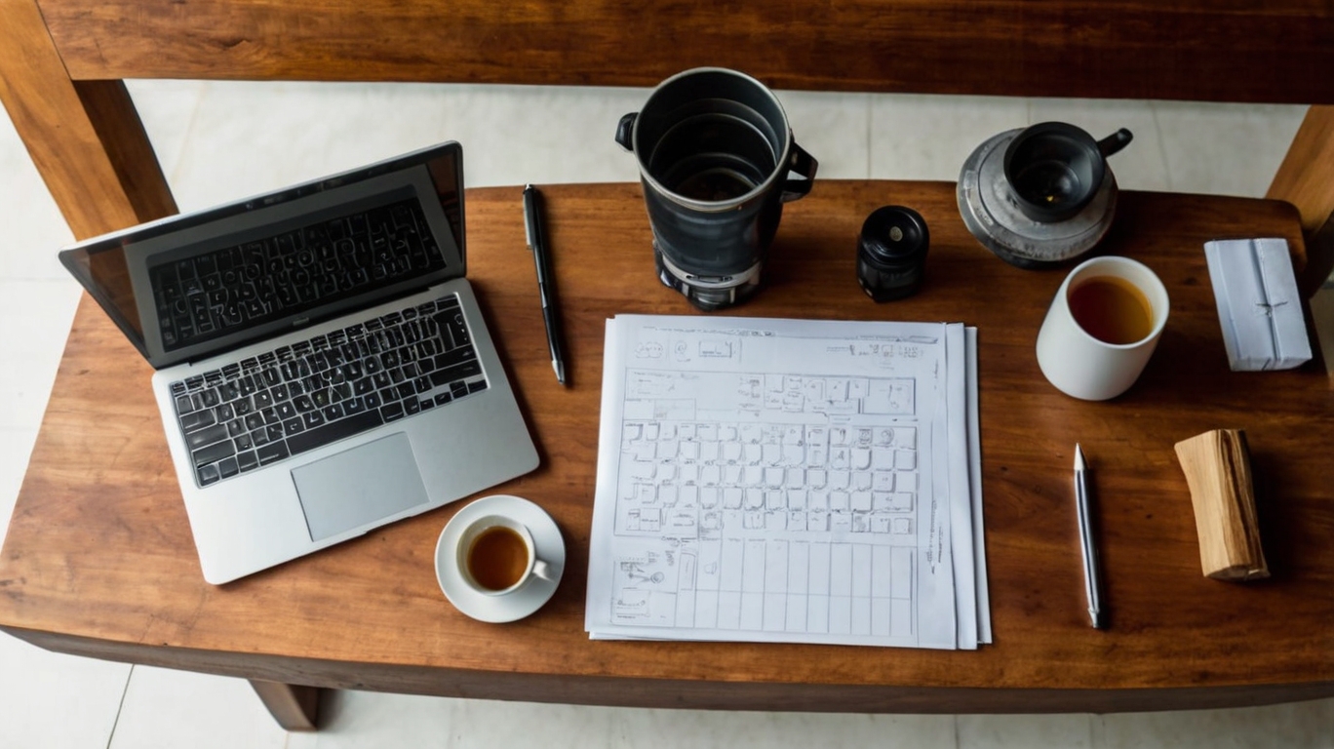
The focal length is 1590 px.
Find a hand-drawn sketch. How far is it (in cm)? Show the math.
Pixel: (774, 482)
Endpoints: (598, 471), (968, 495)
Size in the image = sqrt((968 - 598)^2 + (495 - 471)^2) = 371 px
Real size: about 27.4 cm
Distance = focal length * real size / size in the image = 1590 * 27.4 / 371 = 117.4 cm
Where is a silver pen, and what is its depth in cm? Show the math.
Pixel: (544, 275)
Endpoints: (529, 187), (563, 382)
Size in the image = sqrt((563 - 529)^2 + (382 - 187)^2) = 198 px
Real size: about 15.5 cm
Distance = focal length * real size / size in the image = 1590 * 15.5 / 198 = 124.5 cm
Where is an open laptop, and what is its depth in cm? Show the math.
Pixel: (316, 359)
Endpoints: (137, 227), (492, 484)
Size in the image = sqrt((492 - 137)^2 + (484 - 227)^2) = 438 px
Real size: about 32.7 cm
Distance = focal length * real size / size in the image = 1590 * 32.7 / 438 = 118.7 cm
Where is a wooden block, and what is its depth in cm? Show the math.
Pixel: (1224, 503)
Endpoints: (1209, 431), (1238, 579)
Size in the image = sqrt((1238 - 1209)^2 + (579 - 431)^2) = 151 px
Real size: about 10.7 cm
Distance = focal length * real size / size in the image = 1590 * 10.7 / 151 = 112.7 cm
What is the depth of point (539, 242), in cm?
124.8
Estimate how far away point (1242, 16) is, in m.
1.163
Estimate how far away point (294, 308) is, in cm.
119.9
